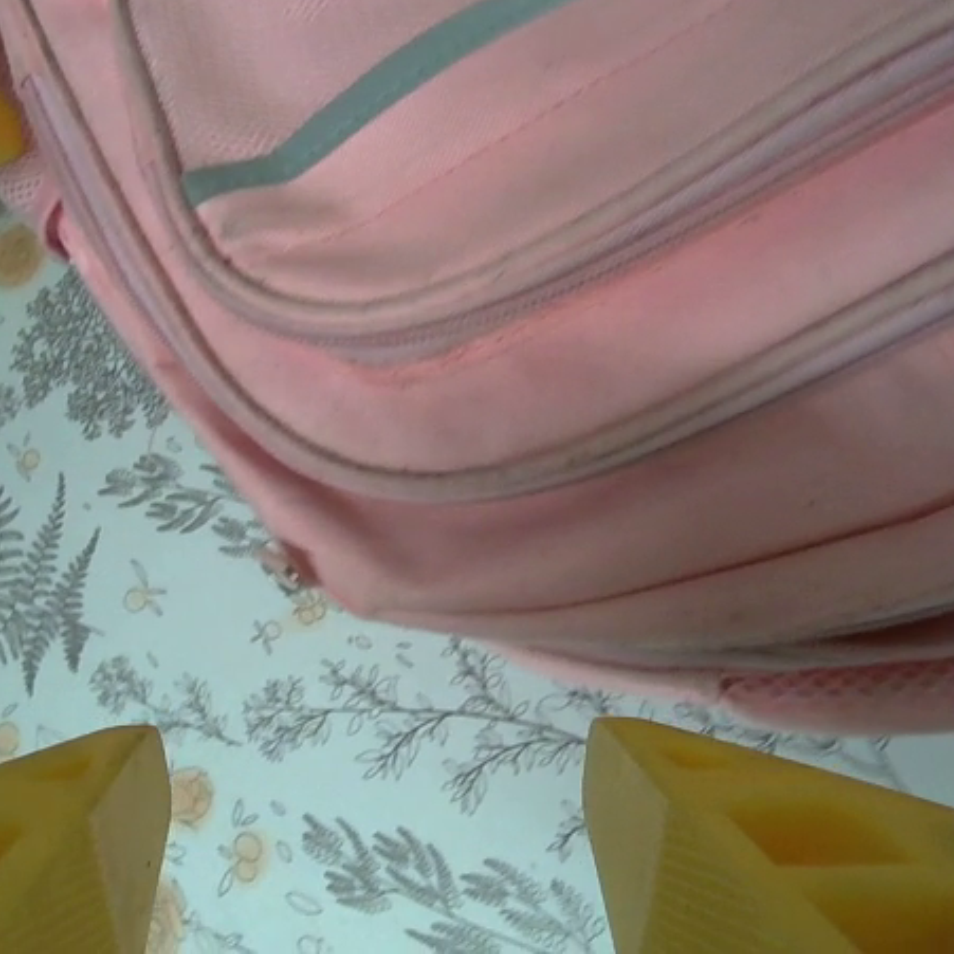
pre-approach TCP alignment for the teal strip seen at (x=343, y=127) (cm; use signs: + is right and up) = -0.5, +6.0
tool tip to the teal strip seen at (x=343, y=127) along axis (cm) = 10.5
